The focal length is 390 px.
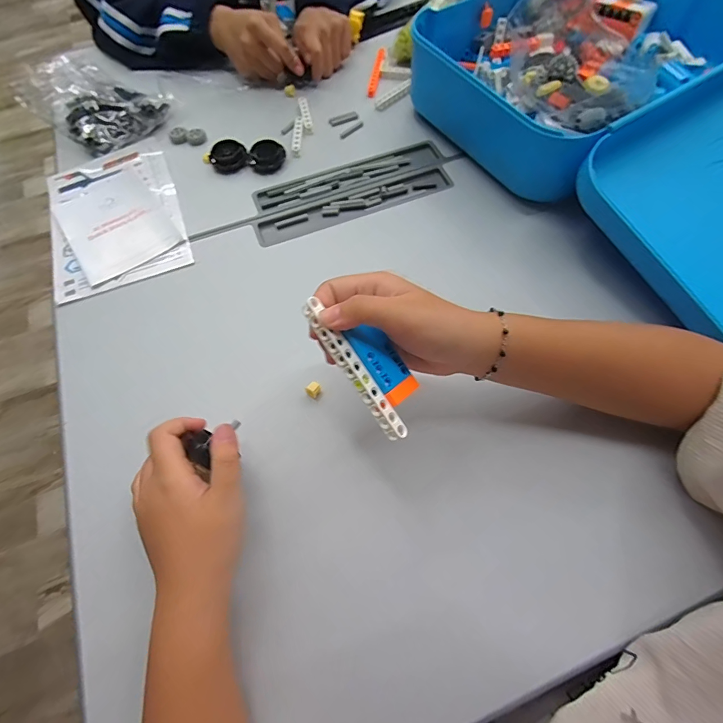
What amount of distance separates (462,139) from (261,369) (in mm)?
364

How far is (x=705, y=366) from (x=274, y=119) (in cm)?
55.4

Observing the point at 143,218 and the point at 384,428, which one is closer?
the point at 384,428

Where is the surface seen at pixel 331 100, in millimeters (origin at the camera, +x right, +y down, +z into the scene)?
(-42, -361, 542)

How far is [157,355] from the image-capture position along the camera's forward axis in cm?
38.6

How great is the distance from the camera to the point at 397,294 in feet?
0.841

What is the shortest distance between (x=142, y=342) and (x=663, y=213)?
0.616m

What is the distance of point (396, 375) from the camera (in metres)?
0.266

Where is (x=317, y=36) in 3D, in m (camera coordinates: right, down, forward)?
(-0.058, -0.434, 0.524)

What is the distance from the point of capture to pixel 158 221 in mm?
453

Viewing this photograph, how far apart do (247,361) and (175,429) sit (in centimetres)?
11.5

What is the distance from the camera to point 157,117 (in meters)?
0.524

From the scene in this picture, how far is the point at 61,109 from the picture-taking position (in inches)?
20.92

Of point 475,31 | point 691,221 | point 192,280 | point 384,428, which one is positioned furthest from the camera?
point 475,31

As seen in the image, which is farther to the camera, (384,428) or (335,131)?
(335,131)

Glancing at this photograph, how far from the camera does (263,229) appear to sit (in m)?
0.454

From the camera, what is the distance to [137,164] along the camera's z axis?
19.28 inches

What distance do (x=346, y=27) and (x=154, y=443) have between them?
0.604 m

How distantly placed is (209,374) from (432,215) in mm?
304

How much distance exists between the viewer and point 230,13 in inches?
20.38

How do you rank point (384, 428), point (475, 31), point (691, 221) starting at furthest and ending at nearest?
point (475, 31) → point (691, 221) → point (384, 428)

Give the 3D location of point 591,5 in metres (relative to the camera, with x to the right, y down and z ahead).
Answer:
(0.305, -0.472, 0.520)
